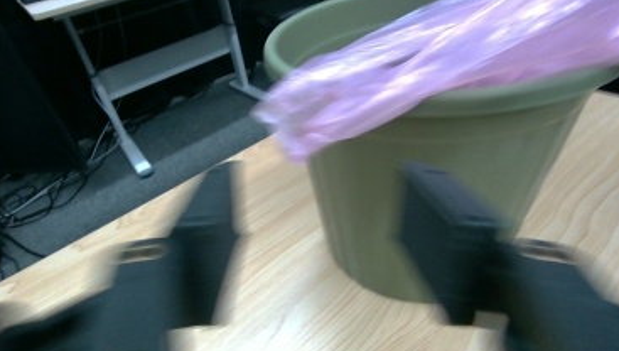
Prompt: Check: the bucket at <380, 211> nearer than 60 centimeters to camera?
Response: Yes

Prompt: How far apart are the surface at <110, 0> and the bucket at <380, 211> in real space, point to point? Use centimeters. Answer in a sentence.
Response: The distance from the surface at <110, 0> to the bucket at <380, 211> is 140.3 centimeters.

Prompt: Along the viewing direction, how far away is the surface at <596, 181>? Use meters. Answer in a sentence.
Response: The distance between the lens and the surface at <596, 181> is 0.394 meters.

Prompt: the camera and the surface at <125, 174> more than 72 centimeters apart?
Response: Yes

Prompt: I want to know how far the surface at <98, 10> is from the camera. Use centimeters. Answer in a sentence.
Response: The surface at <98, 10> lies at roughly 166.5 centimeters from the camera.

